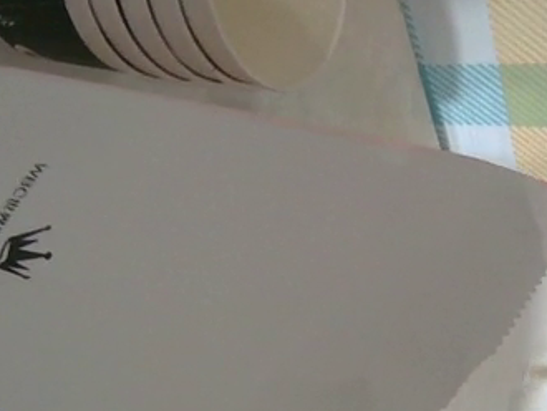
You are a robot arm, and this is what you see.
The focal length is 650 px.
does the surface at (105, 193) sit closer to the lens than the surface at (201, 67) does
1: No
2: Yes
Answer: 2
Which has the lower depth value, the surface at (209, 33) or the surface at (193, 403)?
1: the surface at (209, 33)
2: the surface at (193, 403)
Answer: 2
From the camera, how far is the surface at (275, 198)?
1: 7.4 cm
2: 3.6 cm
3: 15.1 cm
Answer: 3
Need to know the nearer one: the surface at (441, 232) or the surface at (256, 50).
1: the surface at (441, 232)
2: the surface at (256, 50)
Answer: 1
